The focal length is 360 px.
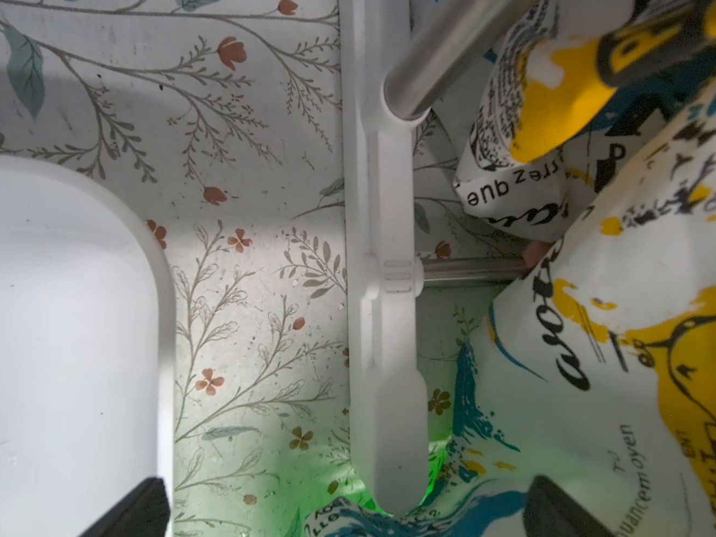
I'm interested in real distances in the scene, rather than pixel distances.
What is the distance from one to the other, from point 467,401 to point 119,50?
0.252 metres

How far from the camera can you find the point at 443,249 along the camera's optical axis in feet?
0.788

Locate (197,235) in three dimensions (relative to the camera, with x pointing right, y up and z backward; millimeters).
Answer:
(-87, 16, -195)

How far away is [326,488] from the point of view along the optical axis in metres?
0.213

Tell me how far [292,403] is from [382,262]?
3.78 inches

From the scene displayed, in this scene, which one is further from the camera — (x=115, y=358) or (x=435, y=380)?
(x=435, y=380)

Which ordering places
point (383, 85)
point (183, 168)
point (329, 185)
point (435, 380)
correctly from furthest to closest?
1. point (435, 380)
2. point (329, 185)
3. point (183, 168)
4. point (383, 85)

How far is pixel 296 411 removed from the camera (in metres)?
0.210

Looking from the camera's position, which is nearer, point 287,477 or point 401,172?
point 401,172

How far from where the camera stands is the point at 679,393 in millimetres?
116

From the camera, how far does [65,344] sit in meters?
0.172

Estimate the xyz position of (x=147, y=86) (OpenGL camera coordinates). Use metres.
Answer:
(-0.110, 0.088, -0.190)

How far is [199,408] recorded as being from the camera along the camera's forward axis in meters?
0.194

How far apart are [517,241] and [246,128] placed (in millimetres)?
188

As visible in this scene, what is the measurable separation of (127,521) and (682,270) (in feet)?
0.523

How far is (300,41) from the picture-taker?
0.215 metres

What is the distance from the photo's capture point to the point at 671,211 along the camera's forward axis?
115mm

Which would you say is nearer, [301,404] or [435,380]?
[301,404]

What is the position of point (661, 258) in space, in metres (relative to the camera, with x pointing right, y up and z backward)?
(0.093, 0.002, -0.117)

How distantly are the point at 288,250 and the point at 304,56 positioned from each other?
0.105 m

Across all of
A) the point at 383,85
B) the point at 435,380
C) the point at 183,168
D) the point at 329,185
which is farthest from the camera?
the point at 435,380

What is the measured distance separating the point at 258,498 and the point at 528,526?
16.1 cm

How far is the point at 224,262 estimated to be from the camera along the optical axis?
0.199 m
